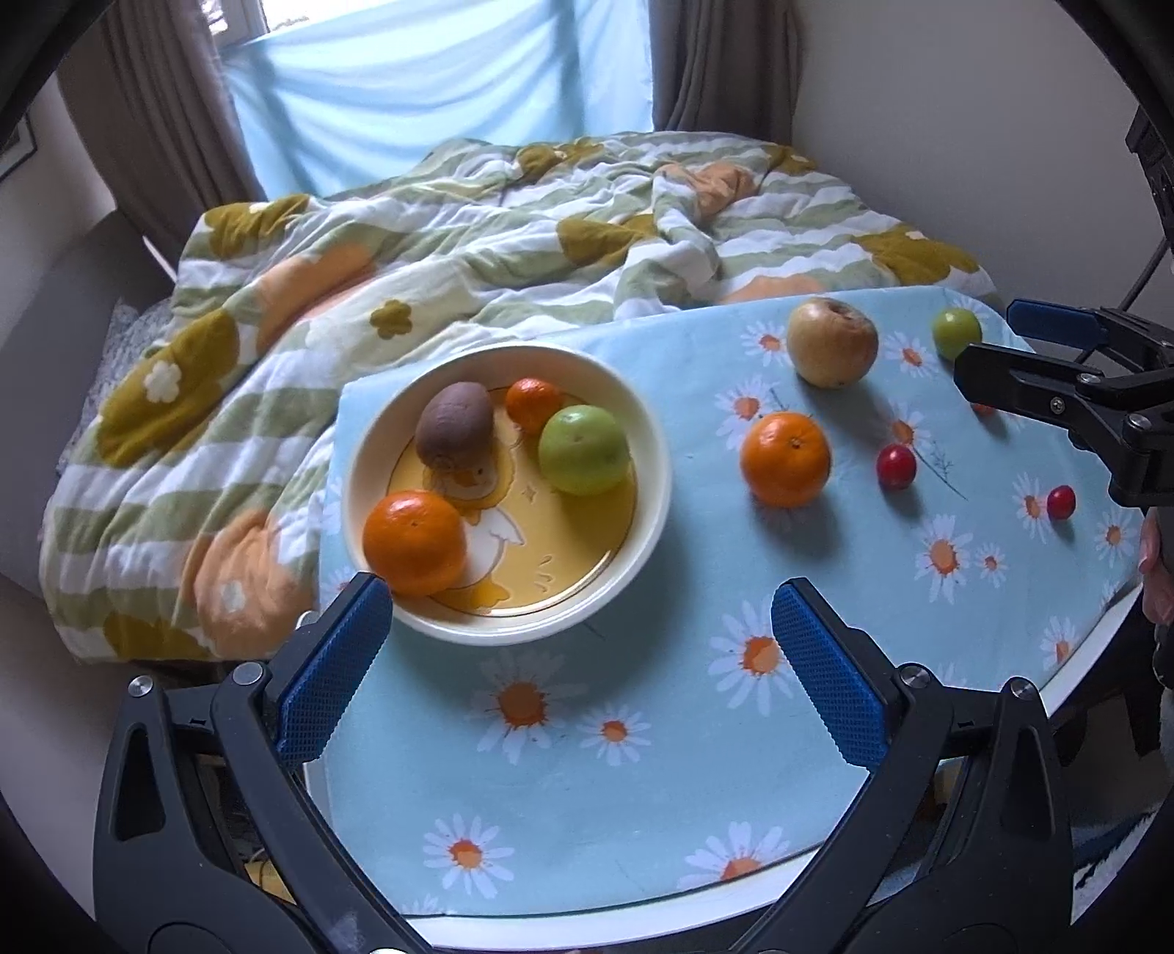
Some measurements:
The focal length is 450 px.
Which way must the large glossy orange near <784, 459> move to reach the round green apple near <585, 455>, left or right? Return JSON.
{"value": "left"}
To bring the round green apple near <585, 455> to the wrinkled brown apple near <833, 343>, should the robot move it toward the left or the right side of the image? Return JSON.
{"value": "right"}
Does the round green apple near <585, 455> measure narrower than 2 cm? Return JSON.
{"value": false}
